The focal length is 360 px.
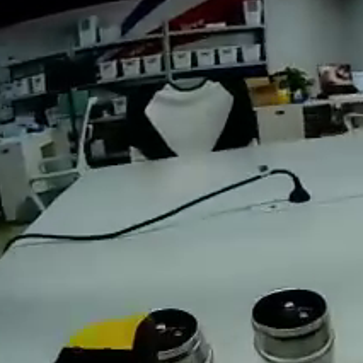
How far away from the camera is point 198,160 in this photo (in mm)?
1100

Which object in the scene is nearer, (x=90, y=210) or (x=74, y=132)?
(x=90, y=210)

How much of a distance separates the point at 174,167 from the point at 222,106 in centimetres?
36.8

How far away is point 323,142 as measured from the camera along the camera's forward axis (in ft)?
3.614

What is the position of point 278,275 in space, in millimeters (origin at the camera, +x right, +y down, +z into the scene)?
(104, 106, 384)

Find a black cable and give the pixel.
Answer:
(123, 235)

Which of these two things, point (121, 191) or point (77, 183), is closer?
point (121, 191)

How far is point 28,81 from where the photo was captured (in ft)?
16.598

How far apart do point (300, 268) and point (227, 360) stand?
16.2 cm

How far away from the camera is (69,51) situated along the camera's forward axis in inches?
201.28

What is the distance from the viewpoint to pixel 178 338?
17.9cm

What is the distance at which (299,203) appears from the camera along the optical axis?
1.935 feet

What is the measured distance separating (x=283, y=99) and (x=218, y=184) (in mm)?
2441

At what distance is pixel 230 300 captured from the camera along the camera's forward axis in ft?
1.171

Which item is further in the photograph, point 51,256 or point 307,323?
point 51,256

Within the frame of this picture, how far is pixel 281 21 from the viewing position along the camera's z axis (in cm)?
485.1

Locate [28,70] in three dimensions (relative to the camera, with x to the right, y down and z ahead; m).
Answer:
(-2.613, -1.621, 5.231)

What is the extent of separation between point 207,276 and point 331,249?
0.519 feet
